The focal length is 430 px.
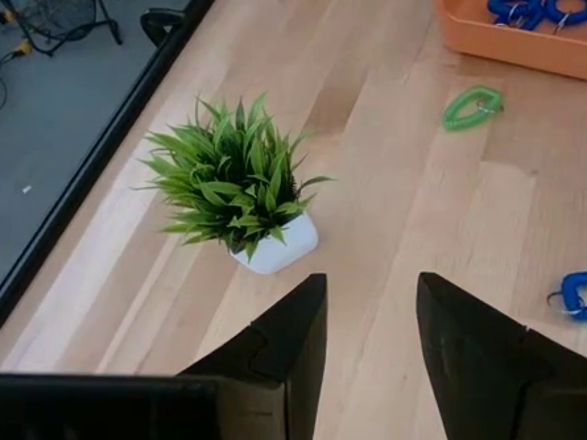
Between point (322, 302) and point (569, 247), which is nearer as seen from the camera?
point (322, 302)

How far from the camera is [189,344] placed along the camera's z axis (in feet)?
1.250

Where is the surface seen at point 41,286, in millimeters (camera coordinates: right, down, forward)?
(-270, 72, 475)

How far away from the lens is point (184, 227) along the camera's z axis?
305mm

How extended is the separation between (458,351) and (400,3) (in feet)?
1.716

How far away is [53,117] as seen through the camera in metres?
2.092

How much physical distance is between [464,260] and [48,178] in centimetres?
197.0

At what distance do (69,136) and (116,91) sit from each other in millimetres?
294

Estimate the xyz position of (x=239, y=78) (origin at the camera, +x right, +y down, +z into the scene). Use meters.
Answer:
(-0.066, -0.175, 0.533)

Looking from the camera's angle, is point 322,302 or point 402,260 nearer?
point 322,302

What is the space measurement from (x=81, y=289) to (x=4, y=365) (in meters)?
0.101

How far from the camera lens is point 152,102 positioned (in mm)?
566

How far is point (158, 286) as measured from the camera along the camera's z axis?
16.66 inches

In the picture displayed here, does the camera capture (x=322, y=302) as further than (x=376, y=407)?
No

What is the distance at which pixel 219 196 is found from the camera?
0.937ft

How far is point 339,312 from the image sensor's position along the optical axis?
34.7 cm

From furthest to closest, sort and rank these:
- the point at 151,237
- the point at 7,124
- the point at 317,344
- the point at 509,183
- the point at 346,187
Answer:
the point at 7,124, the point at 151,237, the point at 346,187, the point at 509,183, the point at 317,344

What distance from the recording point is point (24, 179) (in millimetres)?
1940

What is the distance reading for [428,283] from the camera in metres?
0.095

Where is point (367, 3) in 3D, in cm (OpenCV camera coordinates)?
(9.2, -26.9, 52.2)

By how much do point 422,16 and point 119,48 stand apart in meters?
2.086

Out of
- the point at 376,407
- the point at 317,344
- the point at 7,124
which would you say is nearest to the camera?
the point at 317,344

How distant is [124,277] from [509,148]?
0.389m
